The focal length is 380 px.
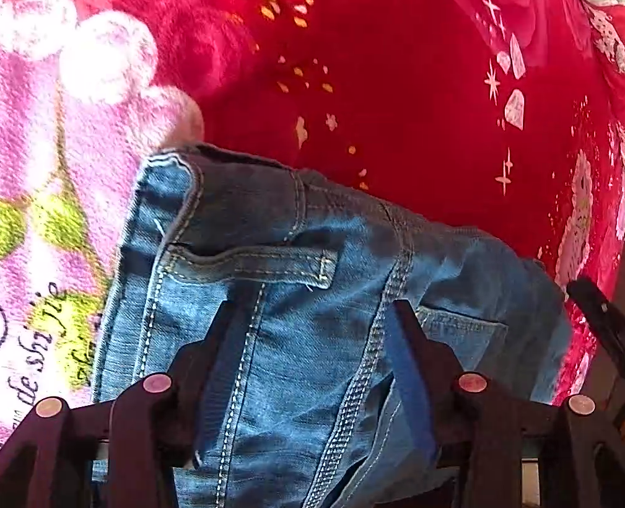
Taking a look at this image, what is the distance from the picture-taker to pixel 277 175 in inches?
4.67

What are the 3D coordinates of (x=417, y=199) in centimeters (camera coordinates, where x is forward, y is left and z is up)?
(20.4, -5.8, 3.0)

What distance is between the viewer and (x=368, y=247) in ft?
0.452

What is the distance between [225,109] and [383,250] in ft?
0.253

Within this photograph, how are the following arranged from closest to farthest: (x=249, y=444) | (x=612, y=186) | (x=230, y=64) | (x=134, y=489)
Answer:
(x=134, y=489) → (x=230, y=64) → (x=249, y=444) → (x=612, y=186)

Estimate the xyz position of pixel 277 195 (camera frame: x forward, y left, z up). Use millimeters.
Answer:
(117, 11, 18)

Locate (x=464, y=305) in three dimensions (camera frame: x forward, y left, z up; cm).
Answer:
(19.8, -8.3, -3.0)

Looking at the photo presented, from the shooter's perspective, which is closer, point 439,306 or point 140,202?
point 140,202

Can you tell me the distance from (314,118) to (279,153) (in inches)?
0.94

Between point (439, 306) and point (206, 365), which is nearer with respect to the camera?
point (206, 365)

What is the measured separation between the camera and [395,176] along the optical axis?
189 mm

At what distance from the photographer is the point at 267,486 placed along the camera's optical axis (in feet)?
0.512

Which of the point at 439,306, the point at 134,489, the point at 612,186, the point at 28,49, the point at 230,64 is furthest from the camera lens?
the point at 612,186

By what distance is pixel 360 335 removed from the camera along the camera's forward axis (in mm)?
150

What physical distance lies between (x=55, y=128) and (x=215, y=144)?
0.055 m

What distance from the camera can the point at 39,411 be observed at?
66 millimetres

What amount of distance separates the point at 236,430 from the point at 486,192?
8.86 inches

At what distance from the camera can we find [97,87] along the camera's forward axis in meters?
0.094

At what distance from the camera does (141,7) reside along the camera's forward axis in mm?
97

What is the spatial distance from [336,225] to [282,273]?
2.4 cm

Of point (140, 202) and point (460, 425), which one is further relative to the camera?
point (140, 202)

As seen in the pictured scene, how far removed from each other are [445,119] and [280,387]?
175 millimetres

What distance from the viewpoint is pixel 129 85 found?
0.329ft
